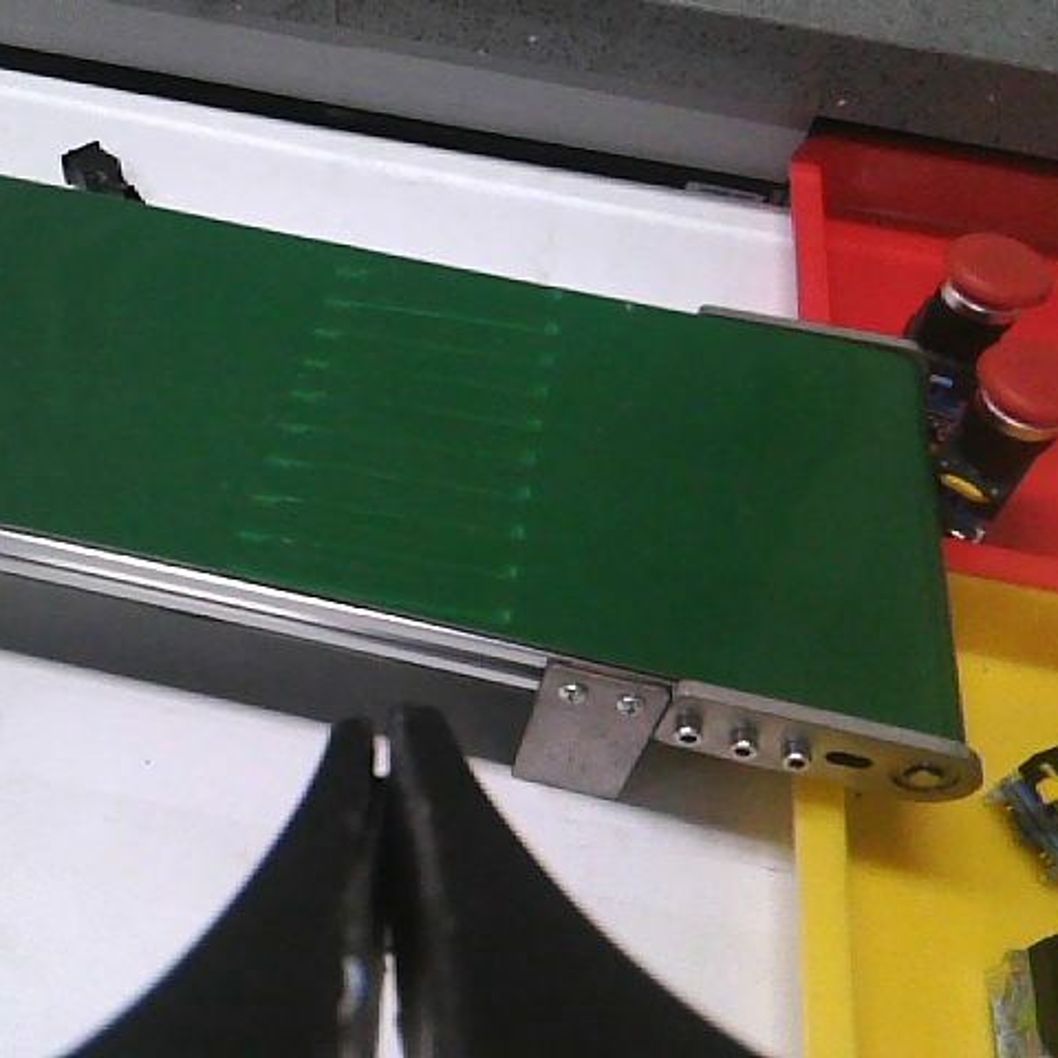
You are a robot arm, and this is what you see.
1. Is the red button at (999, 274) too wide to be grasped by fingers that can open only to 8.1 centimetres?
No
2. To end up at the yellow tray at (918, 891), does the shallow red plastic tray at (882, 203) have to move farther from the camera or closer to it?
Closer
3. On screen, relative to the yellow tray at (918, 891), is the red button up or down?
Up
